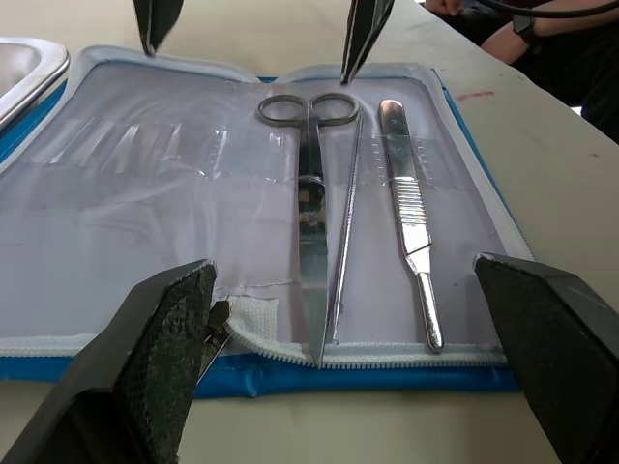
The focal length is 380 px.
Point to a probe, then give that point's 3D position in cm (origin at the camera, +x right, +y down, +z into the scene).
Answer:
[343, 233], at (1.1, 0.0, 12.3)

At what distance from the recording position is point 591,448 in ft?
0.201

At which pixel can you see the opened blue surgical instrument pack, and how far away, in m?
(175, 203), 0.133 m

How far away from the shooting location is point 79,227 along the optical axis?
4.90 inches

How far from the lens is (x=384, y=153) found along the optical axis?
15.4 cm

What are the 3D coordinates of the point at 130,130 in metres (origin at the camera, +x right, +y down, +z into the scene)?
(-0.079, -0.044, 0.165)

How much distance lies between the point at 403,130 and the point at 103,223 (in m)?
0.124

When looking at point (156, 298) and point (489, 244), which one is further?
point (489, 244)

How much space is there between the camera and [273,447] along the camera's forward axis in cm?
8.2

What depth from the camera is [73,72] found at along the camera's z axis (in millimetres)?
190

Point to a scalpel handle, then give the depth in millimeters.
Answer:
(406, 214), 128 millimeters

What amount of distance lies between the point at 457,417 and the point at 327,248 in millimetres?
56

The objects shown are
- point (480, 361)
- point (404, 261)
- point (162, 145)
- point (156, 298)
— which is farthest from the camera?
point (162, 145)

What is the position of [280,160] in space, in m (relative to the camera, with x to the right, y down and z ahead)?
(-0.012, -0.028, 0.151)

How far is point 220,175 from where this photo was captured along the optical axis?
145 mm

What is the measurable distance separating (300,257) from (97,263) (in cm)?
6.1

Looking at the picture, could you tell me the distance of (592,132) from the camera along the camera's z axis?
0.584 ft

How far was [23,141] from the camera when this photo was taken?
0.154 metres

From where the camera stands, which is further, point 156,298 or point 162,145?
point 162,145

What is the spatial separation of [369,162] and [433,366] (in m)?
0.083
